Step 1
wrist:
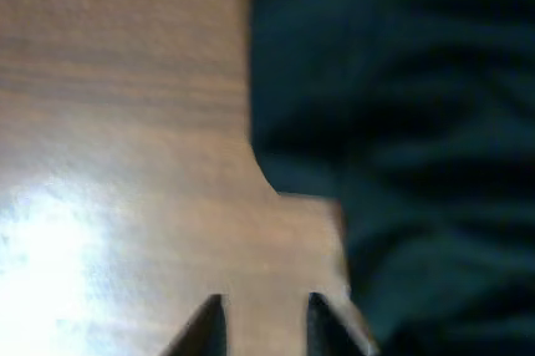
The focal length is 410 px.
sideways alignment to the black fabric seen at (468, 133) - right: 4.7 inches
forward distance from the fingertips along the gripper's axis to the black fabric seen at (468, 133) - 6.2 inches
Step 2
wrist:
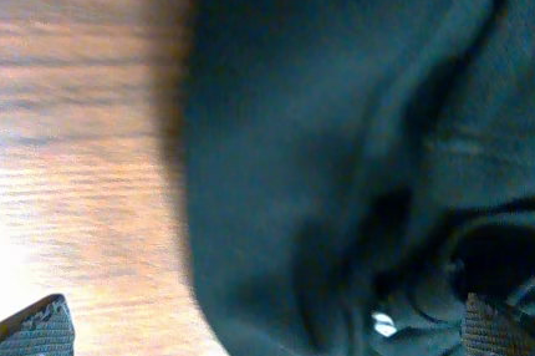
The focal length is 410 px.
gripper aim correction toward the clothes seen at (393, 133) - right: 1.6 inches, then up: 1.1 inches
